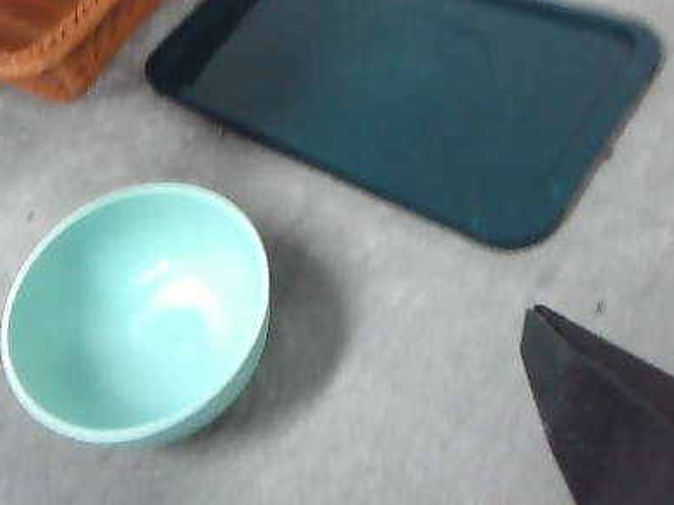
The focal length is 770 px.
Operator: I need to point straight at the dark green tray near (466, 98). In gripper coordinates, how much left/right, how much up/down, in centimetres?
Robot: 12 right / 6 down
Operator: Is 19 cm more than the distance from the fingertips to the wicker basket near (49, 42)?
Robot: No.
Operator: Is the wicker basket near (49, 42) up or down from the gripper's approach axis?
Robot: down
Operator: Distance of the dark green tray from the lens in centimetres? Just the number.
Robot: 42
